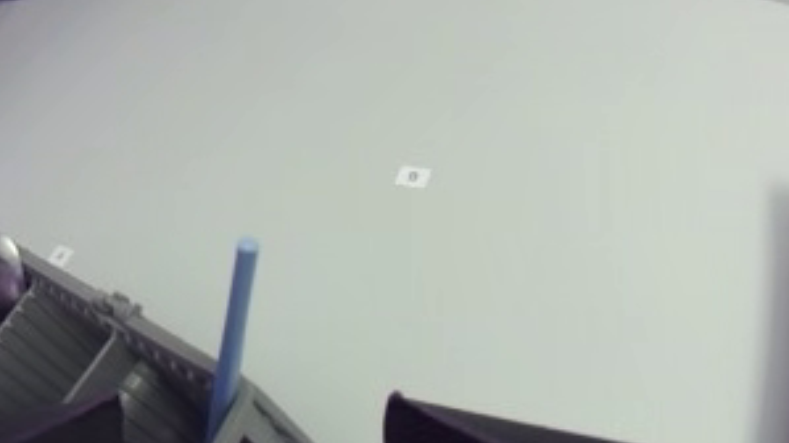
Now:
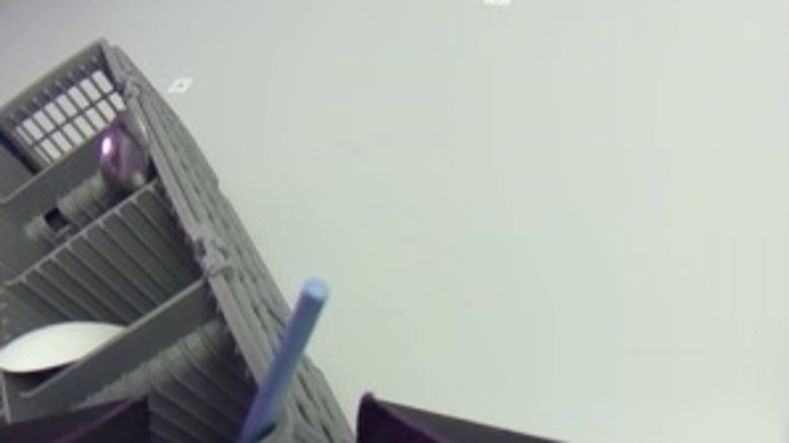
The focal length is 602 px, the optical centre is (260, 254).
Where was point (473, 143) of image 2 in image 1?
[364, 389]
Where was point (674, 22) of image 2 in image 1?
[623, 218]
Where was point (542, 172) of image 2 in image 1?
hidden
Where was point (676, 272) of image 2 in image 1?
out of view
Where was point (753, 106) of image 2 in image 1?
[702, 342]
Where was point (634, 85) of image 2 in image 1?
[563, 315]
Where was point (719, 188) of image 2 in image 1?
out of view
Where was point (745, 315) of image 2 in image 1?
out of view
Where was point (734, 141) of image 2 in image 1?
[672, 394]
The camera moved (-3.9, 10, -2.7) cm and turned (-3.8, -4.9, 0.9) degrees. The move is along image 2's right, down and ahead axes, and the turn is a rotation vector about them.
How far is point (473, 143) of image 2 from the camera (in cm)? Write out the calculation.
In image 1: (364, 389)
Lens distortion: too large to triangulate
Depth by eye ≈ 29.2 cm
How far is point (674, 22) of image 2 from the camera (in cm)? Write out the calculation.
In image 1: (623, 218)
Lens distortion: too large to triangulate
Depth by eye ≈ 27.6 cm
